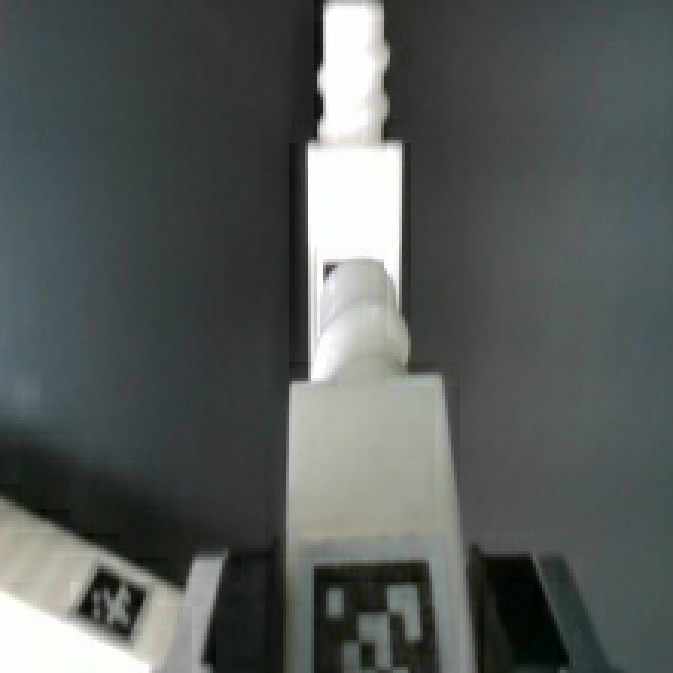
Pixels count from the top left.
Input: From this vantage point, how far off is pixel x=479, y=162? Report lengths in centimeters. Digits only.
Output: 18.3
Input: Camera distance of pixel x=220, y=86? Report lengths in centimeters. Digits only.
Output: 17.8
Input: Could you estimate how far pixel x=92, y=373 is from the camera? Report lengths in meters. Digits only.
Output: 0.191
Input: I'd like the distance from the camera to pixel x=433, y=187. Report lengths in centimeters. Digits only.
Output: 18.4
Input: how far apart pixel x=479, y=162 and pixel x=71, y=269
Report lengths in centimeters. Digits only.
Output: 15.7
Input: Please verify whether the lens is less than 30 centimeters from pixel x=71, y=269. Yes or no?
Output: Yes.
